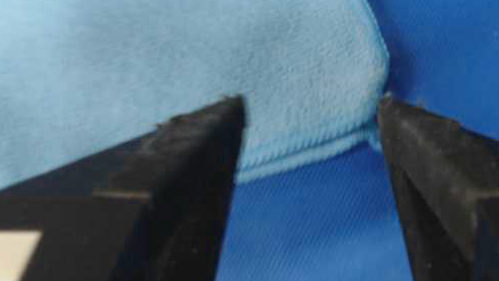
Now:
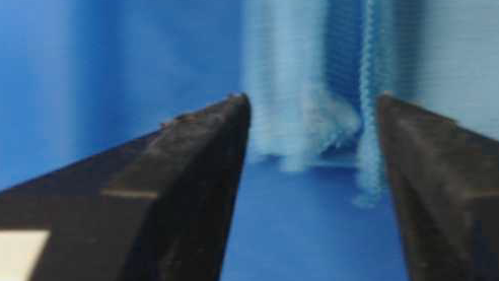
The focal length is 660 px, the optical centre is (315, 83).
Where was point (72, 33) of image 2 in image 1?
out of view
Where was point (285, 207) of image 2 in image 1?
out of view
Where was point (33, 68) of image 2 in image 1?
out of view
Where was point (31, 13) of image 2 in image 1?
out of view
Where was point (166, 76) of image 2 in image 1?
out of view
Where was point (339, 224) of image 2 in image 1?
out of view
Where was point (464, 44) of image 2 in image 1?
out of view
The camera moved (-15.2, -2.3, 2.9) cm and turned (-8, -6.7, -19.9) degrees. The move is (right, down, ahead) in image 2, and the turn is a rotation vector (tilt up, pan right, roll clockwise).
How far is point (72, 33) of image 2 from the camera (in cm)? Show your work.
Same point in image 1: out of view, so can't triangulate
Estimated depth ~ 22.6 cm
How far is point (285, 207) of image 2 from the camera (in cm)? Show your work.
Same point in image 1: out of view, so can't triangulate
Estimated depth ~ 21.0 cm
